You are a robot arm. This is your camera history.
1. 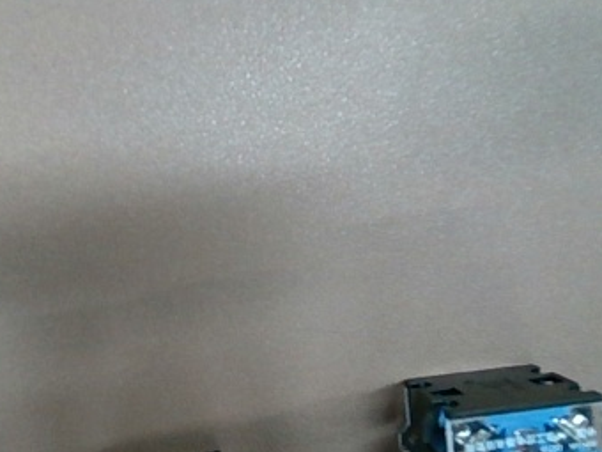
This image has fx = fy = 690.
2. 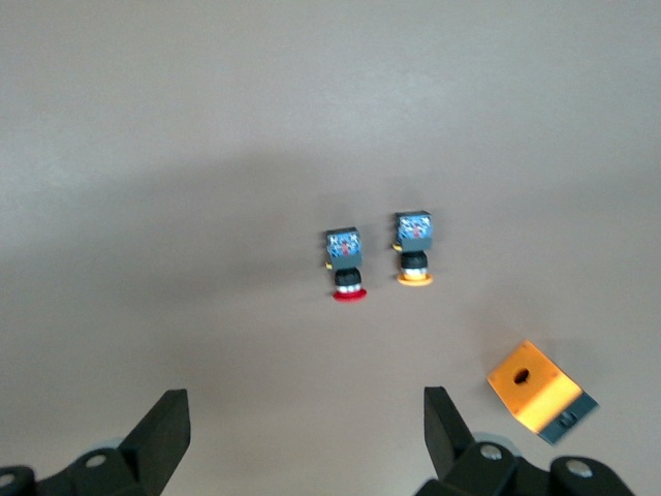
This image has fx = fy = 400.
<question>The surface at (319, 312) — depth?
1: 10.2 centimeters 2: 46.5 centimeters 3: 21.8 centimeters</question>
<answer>2</answer>
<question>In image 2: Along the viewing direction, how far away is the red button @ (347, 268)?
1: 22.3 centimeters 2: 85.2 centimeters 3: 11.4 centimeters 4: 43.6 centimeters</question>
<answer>4</answer>
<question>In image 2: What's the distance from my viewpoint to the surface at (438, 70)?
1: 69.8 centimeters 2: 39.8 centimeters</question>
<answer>2</answer>
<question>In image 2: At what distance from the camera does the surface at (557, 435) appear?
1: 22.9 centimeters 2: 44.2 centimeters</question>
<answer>2</answer>
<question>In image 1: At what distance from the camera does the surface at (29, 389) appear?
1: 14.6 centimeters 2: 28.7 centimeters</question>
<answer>1</answer>
